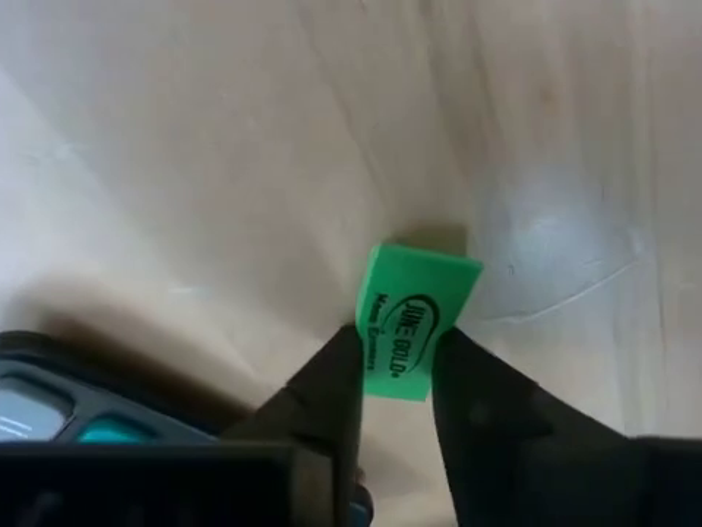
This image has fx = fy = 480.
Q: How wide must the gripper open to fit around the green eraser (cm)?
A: 1.9
